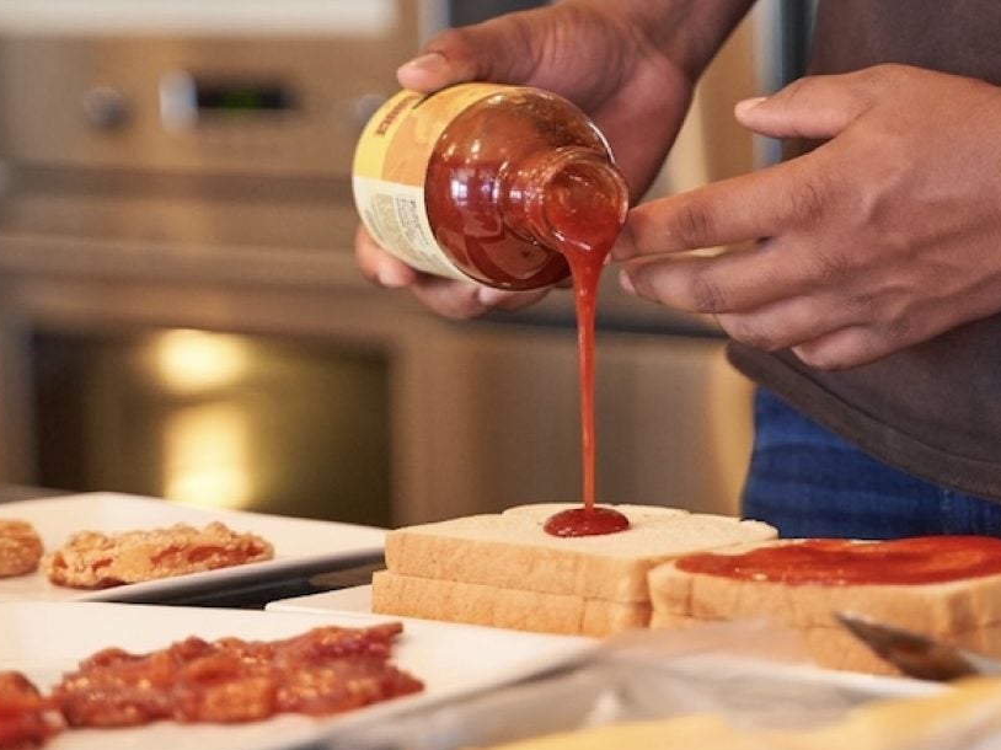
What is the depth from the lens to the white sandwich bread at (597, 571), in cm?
116.6
